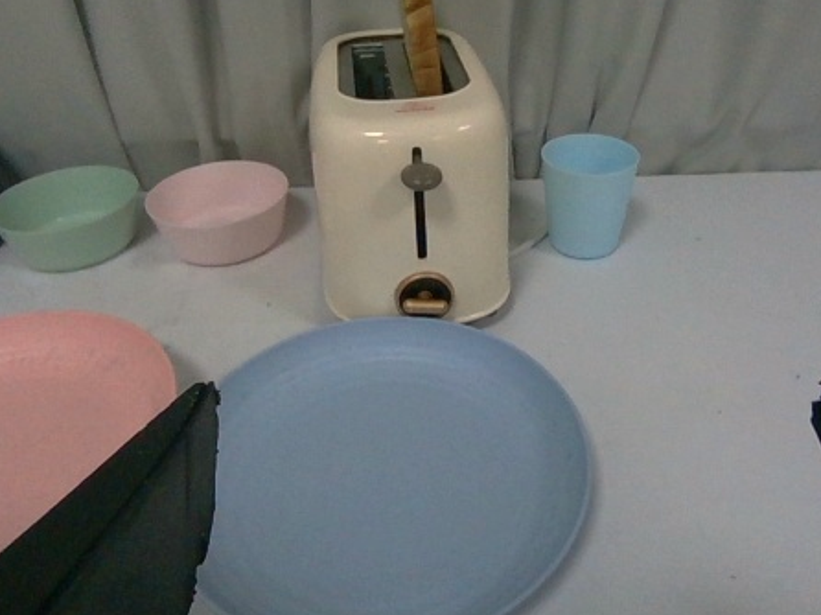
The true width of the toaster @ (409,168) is 13 centimeters.
